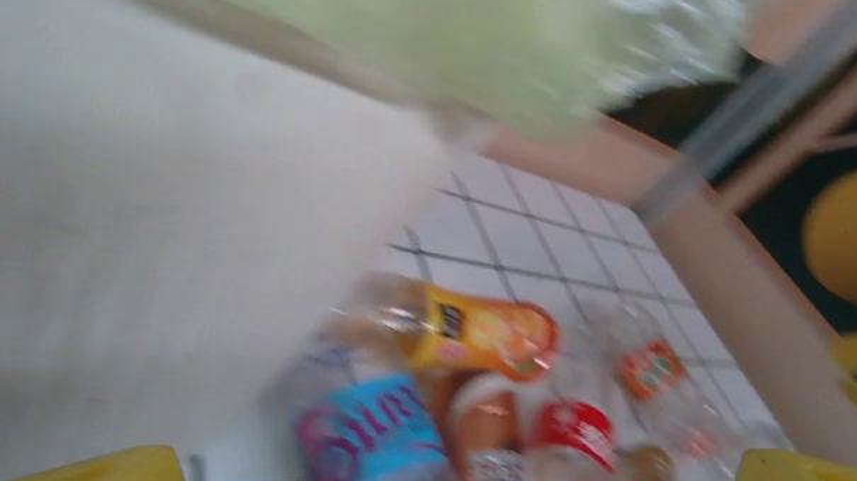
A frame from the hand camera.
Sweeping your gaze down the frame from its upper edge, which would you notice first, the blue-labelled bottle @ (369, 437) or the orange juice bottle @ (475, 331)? The orange juice bottle.
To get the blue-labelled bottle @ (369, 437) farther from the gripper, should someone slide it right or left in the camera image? Left.
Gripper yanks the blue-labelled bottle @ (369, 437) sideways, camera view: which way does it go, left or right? Right.
